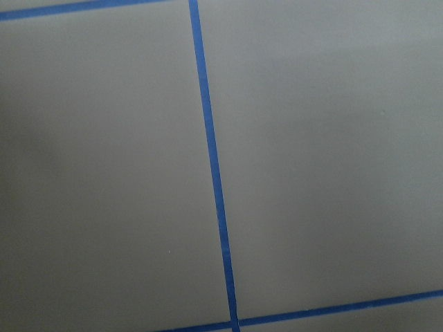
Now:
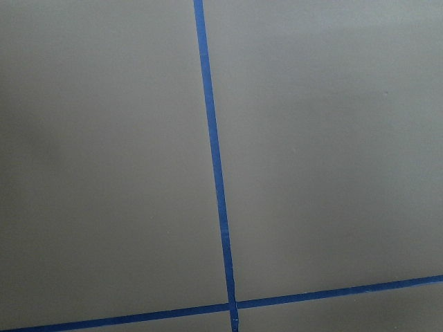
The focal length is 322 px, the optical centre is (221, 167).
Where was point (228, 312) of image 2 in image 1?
[230, 330]
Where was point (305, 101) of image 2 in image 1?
[303, 121]
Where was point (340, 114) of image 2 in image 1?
[338, 133]
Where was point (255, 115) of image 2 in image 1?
[254, 135]
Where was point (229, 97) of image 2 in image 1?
[228, 118]
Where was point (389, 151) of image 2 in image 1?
[387, 169]
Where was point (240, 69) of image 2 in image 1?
[239, 91]
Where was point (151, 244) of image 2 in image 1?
[154, 264]
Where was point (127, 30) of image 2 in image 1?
[128, 54]
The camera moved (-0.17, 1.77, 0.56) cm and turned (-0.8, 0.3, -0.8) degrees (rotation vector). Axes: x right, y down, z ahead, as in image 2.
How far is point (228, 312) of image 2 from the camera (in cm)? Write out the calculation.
In image 1: (230, 330)
Lens distortion: small
Corrected for the turn = (230, 330) rotated by (0.8, -0.3, 0.8) degrees = (226, 324)
Disparity in y = 324 − 312 = 12 px
Pixels from centre = 324 − 167 = 157 px
Depth = (focal length × move down − pixels from centre × move ahead) ÷ disparity = (322 × 1.77 − 157 × 0.56) ÷ 12 = (569.94 − 87.92) ÷ 12 = 482.02 ÷ 12 = 40.2 cm
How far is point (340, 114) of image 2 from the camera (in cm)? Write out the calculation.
In image 1: (338, 133)
Lens distortion: small
Corrected for the turn = (338, 133) rotated by (0.8, -0.3, 0.8) degrees = (337, 130)
Disparity in y = 130 − 114 = 16 px
Pixels from centre = 130 − 167 = -37 px
Depth = (focal length × move down − pixels from centre × move ahead) ÷ disparity = (322 × 1.77 − (-37) × 0.56) ÷ 16 = (569.94 − (-20.72)) ÷ 16 = 590.66 ÷ 16 = 36.9 cm
